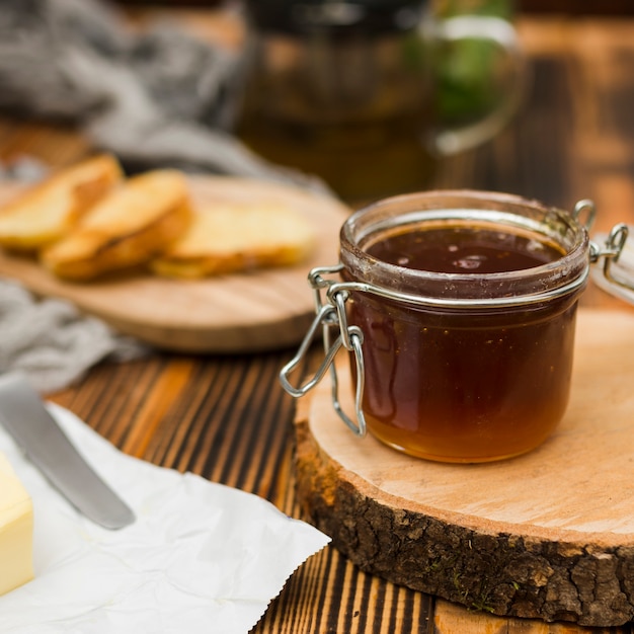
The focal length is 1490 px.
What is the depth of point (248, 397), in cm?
61.0
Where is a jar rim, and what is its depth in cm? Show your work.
Pixel: (466, 212)
Edges: (340, 238), (587, 246)
Size in the image = sqrt((587 - 340)^2 + (246 - 238)^2) = 247 px
True size: about 8.4 cm
Depth = focal length * true size / size in the image = 1490 * 8.4 / 247 = 50.7 cm
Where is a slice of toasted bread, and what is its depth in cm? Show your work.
Pixel: (237, 240)
Edges: (150, 262), (312, 226)
Size in the image = sqrt((312 - 150)^2 + (262 - 226)^2) = 166 px
True size: about 7.6 cm
Depth = focal length * true size / size in the image = 1490 * 7.6 / 166 = 68.2 cm
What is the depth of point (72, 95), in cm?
90.6
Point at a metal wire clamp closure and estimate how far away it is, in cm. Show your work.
Pixel: (355, 337)
Edges: (280, 374), (626, 237)
Size in the image = sqrt((626 - 280)^2 + (374 - 237)^2) = 372 px
True size: about 12.4 cm
Depth = focal length * true size / size in the image = 1490 * 12.4 / 372 = 49.7 cm
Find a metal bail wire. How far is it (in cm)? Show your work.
Pixel: (344, 339)
Edges: (322, 268), (357, 434)
Size in the image = sqrt((357 - 322)^2 + (434 - 268)^2) = 170 px
True size: about 5.6 cm
Depth = focal length * true size / size in the image = 1490 * 5.6 / 170 = 49.1 cm
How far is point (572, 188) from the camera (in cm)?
81.5
